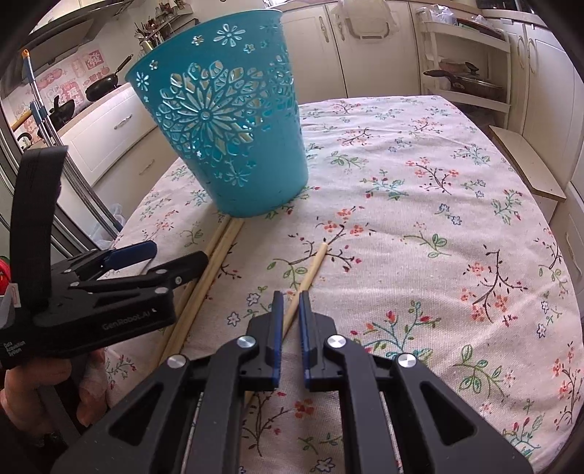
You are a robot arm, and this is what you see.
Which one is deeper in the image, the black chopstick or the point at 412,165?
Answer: Can't see any black chopstick
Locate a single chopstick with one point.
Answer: 310,274
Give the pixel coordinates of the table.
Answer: 438,218
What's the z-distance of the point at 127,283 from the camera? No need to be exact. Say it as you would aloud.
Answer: Ninety-nine millimetres
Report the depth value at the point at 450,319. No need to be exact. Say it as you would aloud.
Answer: Ninety-four millimetres
